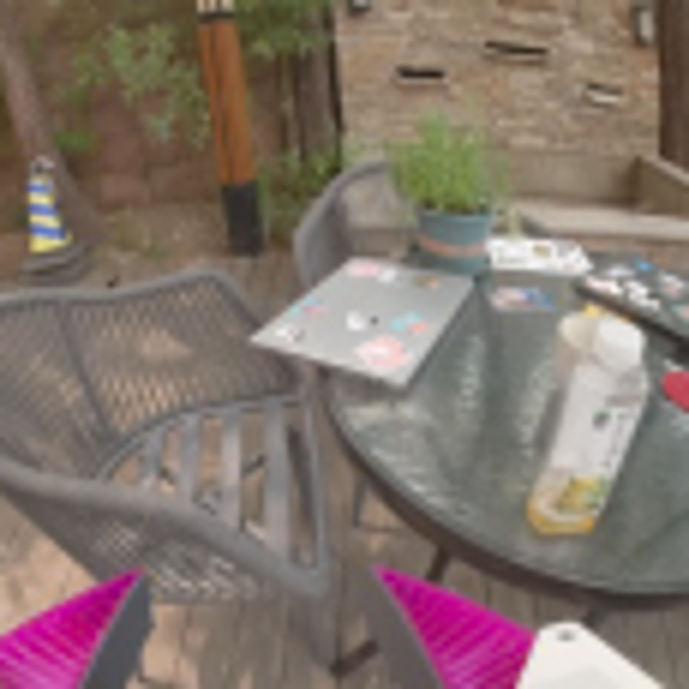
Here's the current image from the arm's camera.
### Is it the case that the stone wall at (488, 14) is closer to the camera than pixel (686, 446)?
No.

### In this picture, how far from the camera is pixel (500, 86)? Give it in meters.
I'd say 3.142 m.

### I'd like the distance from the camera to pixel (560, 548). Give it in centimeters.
Somewhere near 41.3 cm.

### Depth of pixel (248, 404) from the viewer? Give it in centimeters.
103.4 cm.

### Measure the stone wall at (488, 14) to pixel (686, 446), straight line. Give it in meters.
It comes to 3.354 m.

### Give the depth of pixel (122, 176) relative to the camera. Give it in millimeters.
Approximately 3287 mm.

